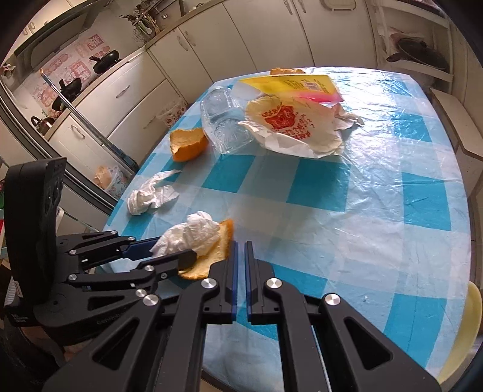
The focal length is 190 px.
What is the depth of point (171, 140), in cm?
28.0
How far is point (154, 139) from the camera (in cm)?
124.2
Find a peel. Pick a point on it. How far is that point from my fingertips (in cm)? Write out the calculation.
Where the fingertips would meet: pixel (243, 253), depth ≈ 12.9 cm
Peel: pixel (211, 256), depth ≈ 15.5 cm
Ahead = object depth - fingertip depth = 15.5 - 12.9 = 2.6 cm
Right of the fingertips ≈ -2.7 cm
Down from the fingertips ≈ 1.0 cm
Distance = √(ahead² + right² + down²) = √(2.6² + (-2.7)² + 1.0²) = 3.9 cm
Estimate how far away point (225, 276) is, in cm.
8.6
